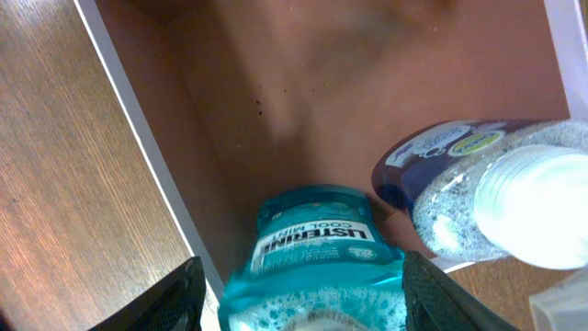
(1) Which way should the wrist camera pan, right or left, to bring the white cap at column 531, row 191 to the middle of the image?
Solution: Right.
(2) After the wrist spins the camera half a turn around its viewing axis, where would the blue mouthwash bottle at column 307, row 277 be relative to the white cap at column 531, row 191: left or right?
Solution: Right.
